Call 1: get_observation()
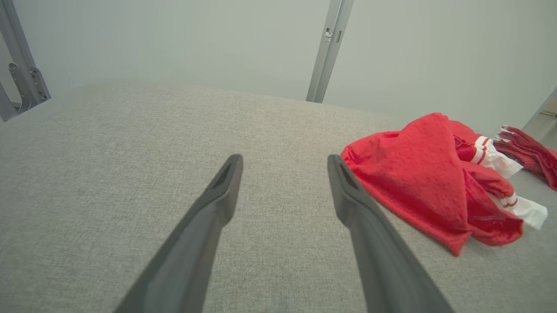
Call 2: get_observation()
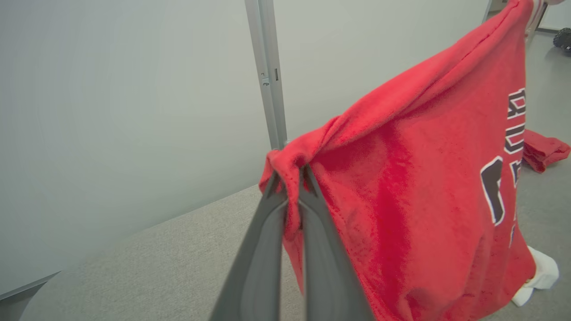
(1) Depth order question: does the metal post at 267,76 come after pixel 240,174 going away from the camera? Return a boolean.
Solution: false
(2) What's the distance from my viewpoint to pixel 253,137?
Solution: ~23.5 inches
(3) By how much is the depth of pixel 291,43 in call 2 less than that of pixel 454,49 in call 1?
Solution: 6.7 inches
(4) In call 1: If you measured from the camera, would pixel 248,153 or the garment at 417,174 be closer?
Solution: the garment at 417,174
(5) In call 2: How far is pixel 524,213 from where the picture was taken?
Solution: ~16.2 inches
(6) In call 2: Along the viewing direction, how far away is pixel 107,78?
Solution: ~15.6 inches
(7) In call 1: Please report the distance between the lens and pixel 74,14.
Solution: ~22.3 inches
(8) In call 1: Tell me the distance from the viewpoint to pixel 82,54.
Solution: ~25.3 inches
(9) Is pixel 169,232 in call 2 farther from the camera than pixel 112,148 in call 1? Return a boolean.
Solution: true
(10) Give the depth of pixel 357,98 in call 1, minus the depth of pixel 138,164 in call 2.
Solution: 11.9 inches
